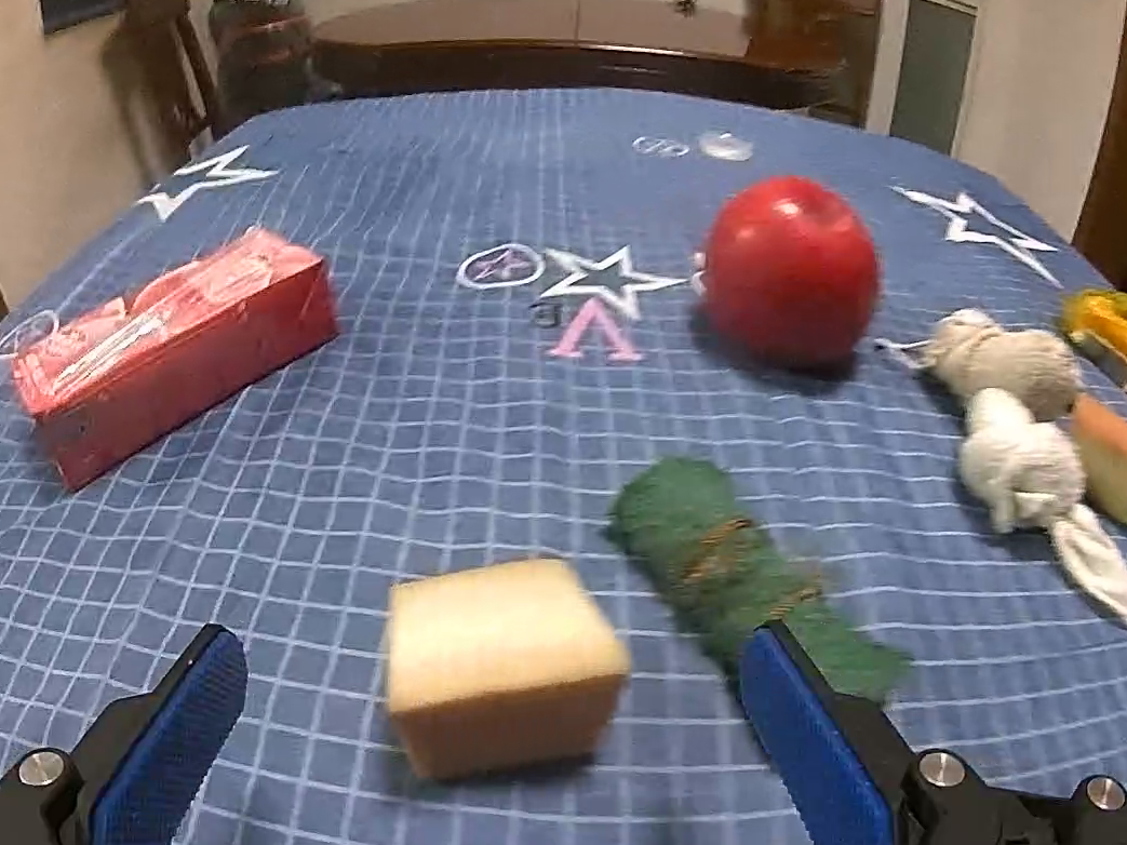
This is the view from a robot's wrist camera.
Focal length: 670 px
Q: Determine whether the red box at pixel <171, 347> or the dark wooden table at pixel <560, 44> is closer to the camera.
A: The nearer one is the red box.
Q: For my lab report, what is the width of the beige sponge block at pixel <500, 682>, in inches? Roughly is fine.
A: 2 inches
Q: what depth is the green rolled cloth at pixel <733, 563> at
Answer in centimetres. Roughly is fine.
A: Close to 16 centimetres.
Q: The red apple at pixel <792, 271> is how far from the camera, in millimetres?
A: Maybe 227 millimetres.
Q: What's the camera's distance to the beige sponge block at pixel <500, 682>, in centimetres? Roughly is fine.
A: 12 centimetres.
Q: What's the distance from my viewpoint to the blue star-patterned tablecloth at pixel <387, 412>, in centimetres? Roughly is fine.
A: Looks like 24 centimetres.
